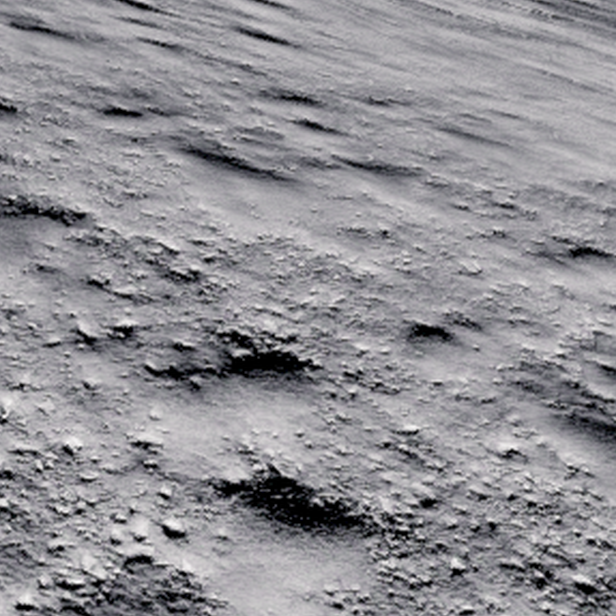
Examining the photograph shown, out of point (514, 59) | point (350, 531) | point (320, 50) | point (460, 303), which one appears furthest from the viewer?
point (514, 59)

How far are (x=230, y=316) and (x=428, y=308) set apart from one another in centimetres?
158

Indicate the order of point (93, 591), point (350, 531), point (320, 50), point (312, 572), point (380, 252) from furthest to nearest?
1. point (320, 50)
2. point (380, 252)
3. point (350, 531)
4. point (312, 572)
5. point (93, 591)

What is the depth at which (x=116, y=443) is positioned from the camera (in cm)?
325

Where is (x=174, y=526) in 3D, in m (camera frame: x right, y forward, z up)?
(-0.60, 2.95, -0.97)

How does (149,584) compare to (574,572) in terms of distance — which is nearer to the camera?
(149,584)

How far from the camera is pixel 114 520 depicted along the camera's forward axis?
2.88m

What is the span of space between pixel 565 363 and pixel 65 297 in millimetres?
3434

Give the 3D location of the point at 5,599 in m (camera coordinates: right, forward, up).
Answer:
(-1.14, 2.43, -1.10)

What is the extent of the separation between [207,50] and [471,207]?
16.3 ft

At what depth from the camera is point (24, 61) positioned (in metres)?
7.53

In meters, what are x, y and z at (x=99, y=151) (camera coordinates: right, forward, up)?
(-1.90, 6.04, 1.41)

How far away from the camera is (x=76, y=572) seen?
262cm

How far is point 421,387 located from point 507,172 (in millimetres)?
4864

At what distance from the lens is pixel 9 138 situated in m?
5.78

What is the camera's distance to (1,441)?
304cm

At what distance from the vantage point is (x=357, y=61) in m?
11.8

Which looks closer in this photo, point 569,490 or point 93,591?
point 93,591

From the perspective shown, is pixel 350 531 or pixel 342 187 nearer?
pixel 350 531

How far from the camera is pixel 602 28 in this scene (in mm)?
24254

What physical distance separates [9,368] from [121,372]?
1.94ft

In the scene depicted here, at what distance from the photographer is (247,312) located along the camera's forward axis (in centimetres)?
451

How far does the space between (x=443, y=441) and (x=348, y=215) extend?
2.80m
